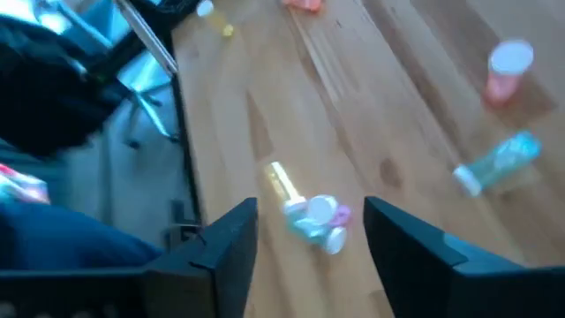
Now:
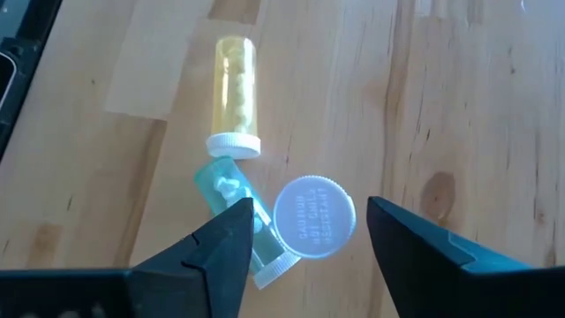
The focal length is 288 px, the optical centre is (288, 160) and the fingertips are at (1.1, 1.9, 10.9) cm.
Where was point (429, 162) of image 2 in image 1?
[375, 160]
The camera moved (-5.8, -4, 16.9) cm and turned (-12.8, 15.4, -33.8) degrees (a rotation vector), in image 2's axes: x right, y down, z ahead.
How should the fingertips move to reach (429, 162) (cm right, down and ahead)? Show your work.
In image 1: (375, 160)
Lens distortion: small
With the camera's turn undone = (375, 160) rotated by (12.8, -15.4, 33.8) degrees = (304, 125)
Parallax in x = 304 - 429 = -125 px
Pixels from centre = 304 - 288 = 16 px
Depth = (focal length * move right - pixels from centre * move ahead) / parallax = (288 * (-5.8) - 16 * 16.9) / (-125) = (-1670.4 - 270.4) / (-125) = -1940.8 / (-125) = 15.5 cm
Right of the camera = (x - centre x) * depth / focal length = (429 - 288) * 15.5 / 288 = 7.6 cm
Down from the camera = (y - centre y) * depth / focal length = (162 - 160) * 15.5 / 288 = 0.1 cm
Offset = (right, down, depth) - fingertips = (7.6, 0.1, 15.5) - (1.1, 1.9, 10.9) = (6.5, -1.8, 4.6) cm
Would closing now pinch that exact spot? no
